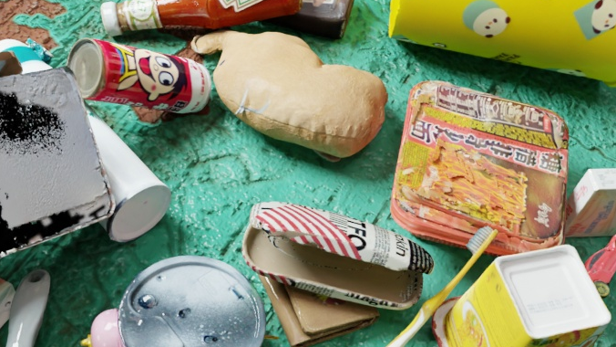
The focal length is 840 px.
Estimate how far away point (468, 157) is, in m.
0.764
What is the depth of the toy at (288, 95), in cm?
83.6
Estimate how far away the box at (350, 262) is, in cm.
72.2
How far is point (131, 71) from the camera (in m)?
0.758
